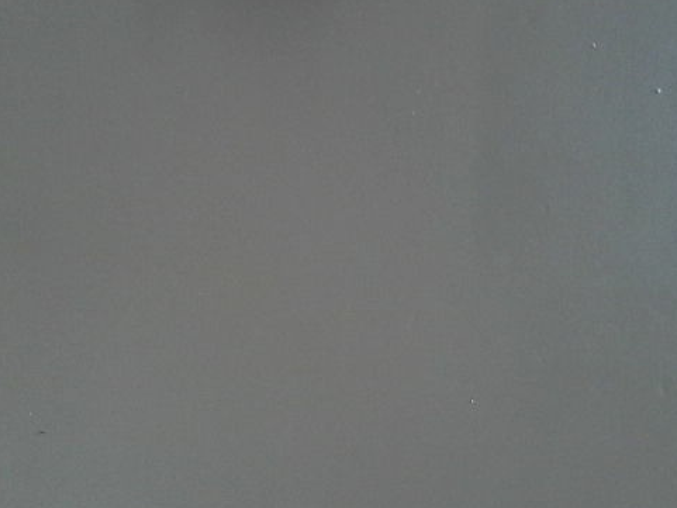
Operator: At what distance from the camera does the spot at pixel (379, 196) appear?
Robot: Its depth is about 0.334 m.
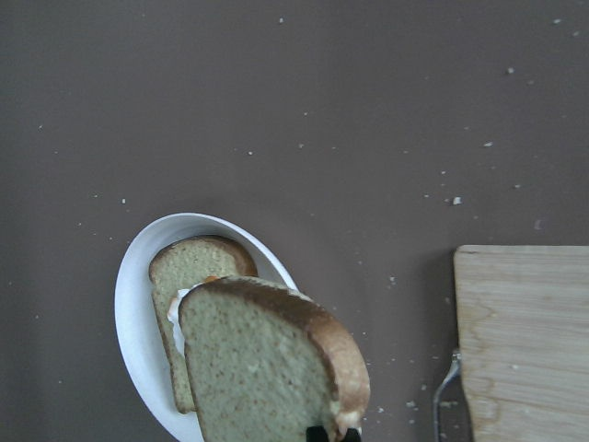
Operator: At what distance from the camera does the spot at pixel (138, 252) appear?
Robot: Its depth is about 0.364 m.
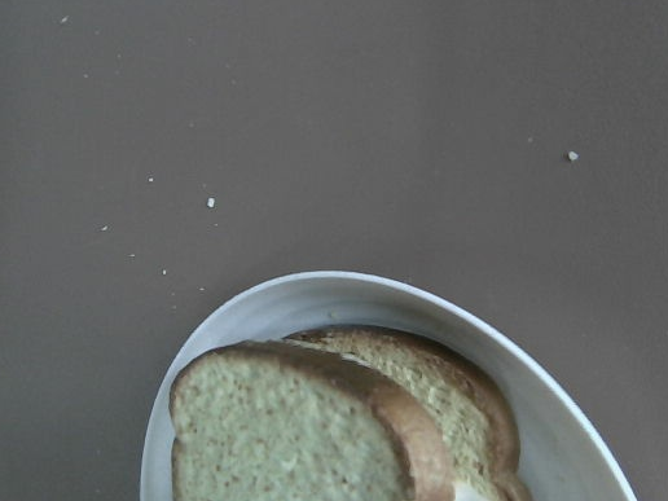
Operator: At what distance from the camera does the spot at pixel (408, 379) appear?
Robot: Its depth is about 0.188 m.
